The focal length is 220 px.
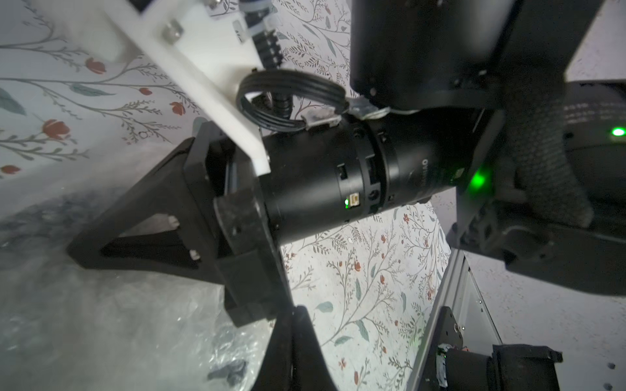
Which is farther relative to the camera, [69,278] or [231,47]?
[69,278]

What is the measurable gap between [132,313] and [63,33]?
176 millimetres

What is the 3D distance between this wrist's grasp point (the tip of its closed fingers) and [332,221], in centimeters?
4.1

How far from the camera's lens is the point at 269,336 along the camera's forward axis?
0.172 metres

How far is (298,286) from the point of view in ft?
0.701

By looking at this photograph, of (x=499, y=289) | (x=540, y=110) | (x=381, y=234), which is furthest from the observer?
(x=499, y=289)

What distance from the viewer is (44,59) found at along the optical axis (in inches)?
5.29

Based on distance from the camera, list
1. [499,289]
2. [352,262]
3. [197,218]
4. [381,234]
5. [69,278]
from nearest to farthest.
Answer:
[197,218], [69,278], [352,262], [381,234], [499,289]

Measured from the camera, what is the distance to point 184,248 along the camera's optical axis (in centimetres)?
11.7

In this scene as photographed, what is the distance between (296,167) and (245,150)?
2.2 cm

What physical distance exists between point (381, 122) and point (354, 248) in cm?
21.2

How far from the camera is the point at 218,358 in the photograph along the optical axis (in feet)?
0.485

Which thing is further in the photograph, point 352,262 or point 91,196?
point 352,262

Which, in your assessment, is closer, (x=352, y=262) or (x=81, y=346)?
(x=81, y=346)

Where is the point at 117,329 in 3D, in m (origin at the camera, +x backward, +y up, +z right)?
(-0.123, -0.072, -0.104)

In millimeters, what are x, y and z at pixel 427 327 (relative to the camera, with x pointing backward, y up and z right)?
(-350, -202, 200)

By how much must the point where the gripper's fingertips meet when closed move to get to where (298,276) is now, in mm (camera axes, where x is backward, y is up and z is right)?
(-121, -27, -5)

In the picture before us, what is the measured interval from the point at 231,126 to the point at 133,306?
12.5 cm

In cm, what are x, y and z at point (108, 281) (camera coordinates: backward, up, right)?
(-12.5, -4.7, -11.1)

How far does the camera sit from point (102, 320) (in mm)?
120

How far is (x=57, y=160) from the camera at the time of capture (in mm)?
126

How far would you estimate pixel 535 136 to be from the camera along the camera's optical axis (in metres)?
0.067

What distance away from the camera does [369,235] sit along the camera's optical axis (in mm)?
313

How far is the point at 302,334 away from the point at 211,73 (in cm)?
8.9

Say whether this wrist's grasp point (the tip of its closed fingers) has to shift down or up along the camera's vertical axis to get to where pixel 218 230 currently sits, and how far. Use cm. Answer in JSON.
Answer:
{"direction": "up", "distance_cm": 3.5}

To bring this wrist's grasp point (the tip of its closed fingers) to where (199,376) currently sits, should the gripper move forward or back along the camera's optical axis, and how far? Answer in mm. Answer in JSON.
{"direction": "forward", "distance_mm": 44}

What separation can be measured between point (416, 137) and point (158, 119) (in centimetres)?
17.7
